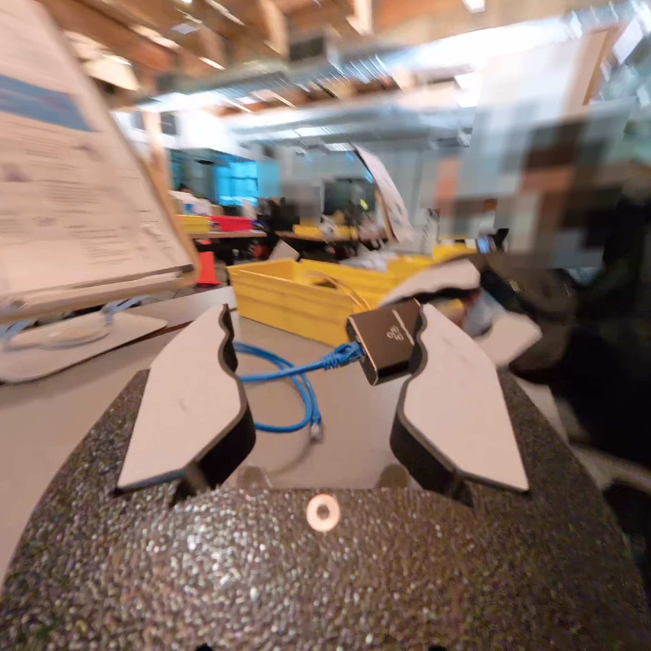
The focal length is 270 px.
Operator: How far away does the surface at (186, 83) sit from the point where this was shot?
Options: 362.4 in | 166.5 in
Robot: 166.5 in
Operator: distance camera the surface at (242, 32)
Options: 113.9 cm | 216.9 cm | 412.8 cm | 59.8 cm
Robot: 412.8 cm
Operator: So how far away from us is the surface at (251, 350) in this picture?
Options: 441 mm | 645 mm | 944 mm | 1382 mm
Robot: 441 mm
